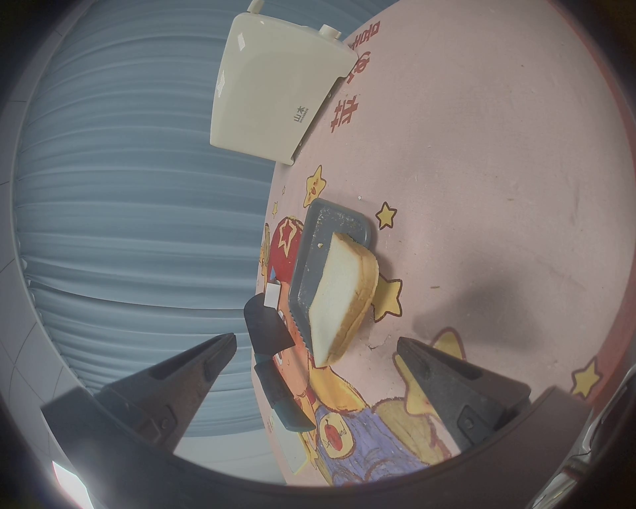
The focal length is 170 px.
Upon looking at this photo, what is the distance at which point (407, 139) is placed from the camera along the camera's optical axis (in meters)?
0.103

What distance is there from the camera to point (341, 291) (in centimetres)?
10.6

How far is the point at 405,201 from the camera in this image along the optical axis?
10.7 centimetres

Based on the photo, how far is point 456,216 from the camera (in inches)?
3.05

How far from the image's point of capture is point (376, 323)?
0.399ft

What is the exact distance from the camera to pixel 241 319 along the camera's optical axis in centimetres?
113.3

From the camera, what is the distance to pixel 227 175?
0.777 metres

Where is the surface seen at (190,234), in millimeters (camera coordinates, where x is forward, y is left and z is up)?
(799, 692, 108)

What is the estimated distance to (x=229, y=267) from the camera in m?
0.986

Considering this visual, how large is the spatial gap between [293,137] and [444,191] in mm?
265

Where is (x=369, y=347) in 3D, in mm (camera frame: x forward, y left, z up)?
(124, -41, -74)

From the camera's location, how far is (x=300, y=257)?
0.220 metres

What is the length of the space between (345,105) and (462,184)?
178 millimetres

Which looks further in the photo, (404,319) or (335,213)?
(335,213)

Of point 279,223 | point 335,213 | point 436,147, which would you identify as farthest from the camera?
point 279,223

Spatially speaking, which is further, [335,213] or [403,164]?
[335,213]

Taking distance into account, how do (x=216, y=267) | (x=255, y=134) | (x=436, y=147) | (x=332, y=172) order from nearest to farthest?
(x=436, y=147) < (x=332, y=172) < (x=255, y=134) < (x=216, y=267)

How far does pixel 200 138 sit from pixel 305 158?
0.795m

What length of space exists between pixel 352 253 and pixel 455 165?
0.082m

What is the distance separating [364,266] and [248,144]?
29.5 centimetres

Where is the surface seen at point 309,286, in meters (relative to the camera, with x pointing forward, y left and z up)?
(0.208, 0.011, -0.040)

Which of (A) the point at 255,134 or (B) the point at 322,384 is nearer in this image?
(B) the point at 322,384

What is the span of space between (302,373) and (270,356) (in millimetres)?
55
